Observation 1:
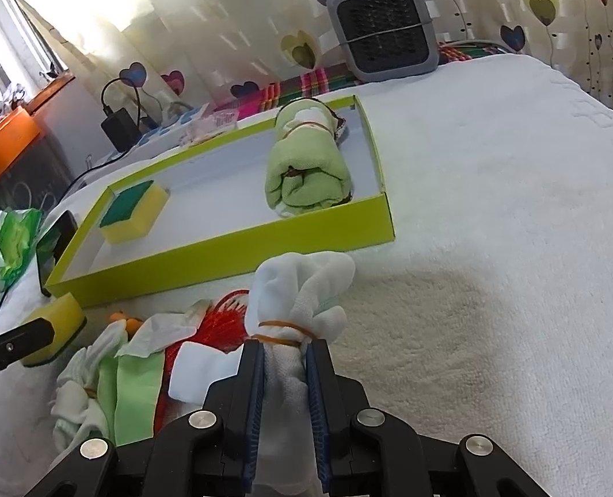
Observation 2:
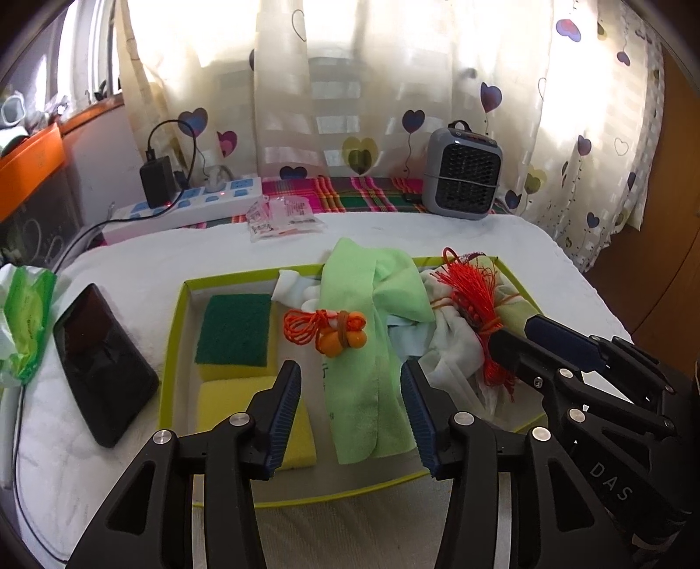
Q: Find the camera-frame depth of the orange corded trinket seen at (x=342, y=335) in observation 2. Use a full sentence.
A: Relative to the camera, the orange corded trinket seen at (x=342, y=335) in observation 2 sits at a depth of 13 cm.
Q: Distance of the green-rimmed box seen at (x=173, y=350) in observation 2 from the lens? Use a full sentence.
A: The green-rimmed box seen at (x=173, y=350) in observation 2 is at a depth of 14 cm.
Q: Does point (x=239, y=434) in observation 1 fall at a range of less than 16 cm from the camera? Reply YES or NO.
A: YES
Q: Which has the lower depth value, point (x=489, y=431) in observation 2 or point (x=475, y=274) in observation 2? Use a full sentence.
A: Of point (x=489, y=431) in observation 2 and point (x=475, y=274) in observation 2, the camera is closer to point (x=489, y=431) in observation 2.
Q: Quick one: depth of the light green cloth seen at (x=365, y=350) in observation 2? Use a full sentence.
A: Seen from the camera, the light green cloth seen at (x=365, y=350) in observation 2 lies at a depth of 13 cm.
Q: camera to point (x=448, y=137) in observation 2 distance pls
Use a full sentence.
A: The image puts point (x=448, y=137) in observation 2 at a depth of 29 cm.
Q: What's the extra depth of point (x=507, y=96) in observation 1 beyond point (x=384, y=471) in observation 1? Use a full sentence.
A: Relative to the camera, point (x=507, y=96) in observation 1 is deeper than point (x=384, y=471) in observation 1 by 21 cm.
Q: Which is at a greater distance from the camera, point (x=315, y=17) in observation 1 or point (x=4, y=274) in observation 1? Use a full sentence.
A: Comparing point (x=4, y=274) in observation 1 and point (x=315, y=17) in observation 1, the more distant object is point (x=315, y=17) in observation 1.
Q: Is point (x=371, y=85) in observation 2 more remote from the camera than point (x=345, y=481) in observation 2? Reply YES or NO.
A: YES
